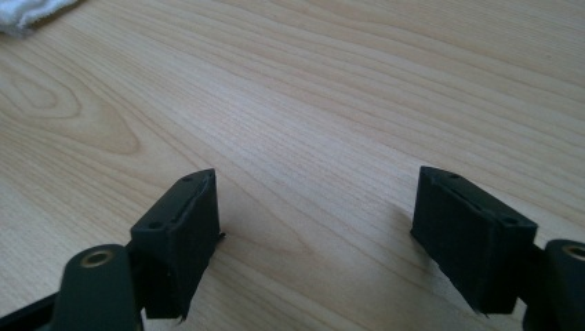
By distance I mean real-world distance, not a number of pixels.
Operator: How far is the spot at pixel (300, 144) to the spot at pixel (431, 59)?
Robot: Roughly 8.4 cm
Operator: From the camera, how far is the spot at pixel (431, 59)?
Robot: Roughly 15.0 cm
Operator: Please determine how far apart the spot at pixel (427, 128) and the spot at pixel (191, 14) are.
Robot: Roughly 14.0 cm
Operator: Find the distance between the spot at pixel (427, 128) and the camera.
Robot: Roughly 12.9 cm
